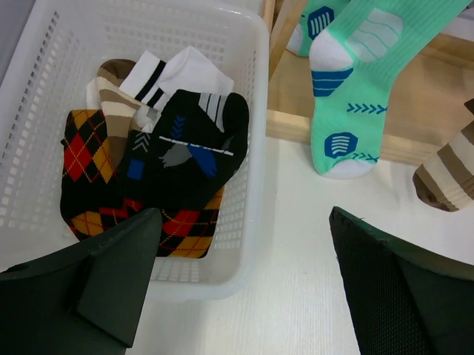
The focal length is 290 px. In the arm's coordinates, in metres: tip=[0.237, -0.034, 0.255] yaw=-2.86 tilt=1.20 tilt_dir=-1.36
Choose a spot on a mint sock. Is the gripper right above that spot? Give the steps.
Mint sock: pixel (359, 55)
Where the gripper would land: (211, 249)
Error right in the picture ~ 0.140 m
Error up in the picture ~ 0.193 m
Picture right, in the arm's axes = (cos(yaw), sin(yaw)) = (cos(-2.86), sin(-2.86)) = (-0.961, -0.278)
Picture up, in the arm's axes = (-sin(yaw), cos(yaw)) = (0.278, -0.961)
Move = error right * picture right + error up * picture up = 0.140 * (-0.961, -0.278) + 0.193 * (0.278, -0.961) = (-0.081, -0.224) m
Goal = tip + move = (0.237, -0.034) + (-0.081, -0.224) = (0.156, -0.258) m
Distance to move = sqrt((-0.081)**2 + (-0.224)**2) = 0.238 m
Lined up (within 0.02 m)? 0.238 >= 0.02, so no
